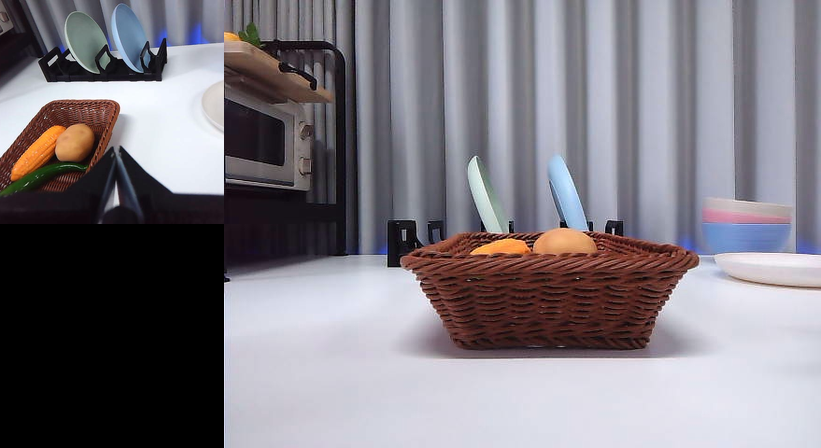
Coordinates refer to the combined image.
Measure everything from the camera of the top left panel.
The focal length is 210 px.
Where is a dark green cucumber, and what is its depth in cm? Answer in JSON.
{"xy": [40, 177], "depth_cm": 36.5}
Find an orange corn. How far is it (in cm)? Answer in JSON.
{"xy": [39, 151], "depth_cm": 39.8}
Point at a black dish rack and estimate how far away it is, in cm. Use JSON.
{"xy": [103, 76], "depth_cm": 65.8}
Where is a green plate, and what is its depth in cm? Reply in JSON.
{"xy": [86, 42], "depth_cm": 66.8}
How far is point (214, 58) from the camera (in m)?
0.638
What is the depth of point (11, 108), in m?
0.652
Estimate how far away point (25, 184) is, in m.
0.351
